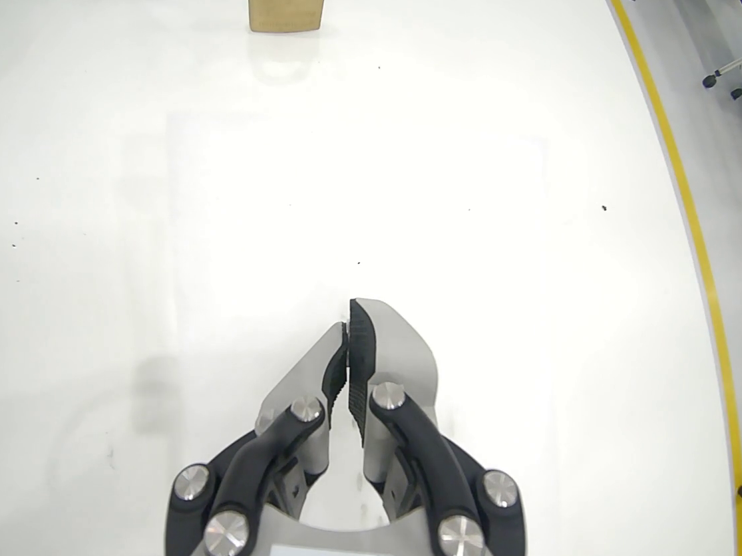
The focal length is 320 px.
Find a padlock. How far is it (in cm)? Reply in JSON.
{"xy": [287, 8], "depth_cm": 17.6}
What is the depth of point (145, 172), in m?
0.161
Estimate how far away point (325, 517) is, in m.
0.151
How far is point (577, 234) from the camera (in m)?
0.206
